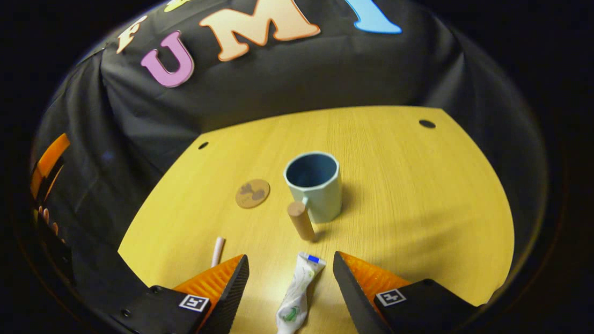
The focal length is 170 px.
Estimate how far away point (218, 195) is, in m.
0.397
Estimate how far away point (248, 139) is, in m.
0.565
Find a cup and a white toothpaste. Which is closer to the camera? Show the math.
Cup: at (312, 169), depth ≈ 26.9 cm
White toothpaste: at (291, 314), depth ≈ 16.0 cm
Depths: 16.0 < 26.9
Closer: white toothpaste
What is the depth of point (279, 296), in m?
0.200
